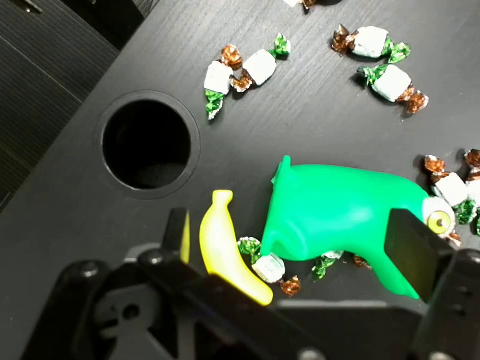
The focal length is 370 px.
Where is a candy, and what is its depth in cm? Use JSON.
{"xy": [369, 43], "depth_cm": 28.0}
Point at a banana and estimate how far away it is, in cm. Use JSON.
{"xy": [218, 240], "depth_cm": 28.5}
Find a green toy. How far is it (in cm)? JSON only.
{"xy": [333, 201], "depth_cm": 24.3}
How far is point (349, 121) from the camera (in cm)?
29.4
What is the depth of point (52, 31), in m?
1.06
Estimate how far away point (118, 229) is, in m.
0.31
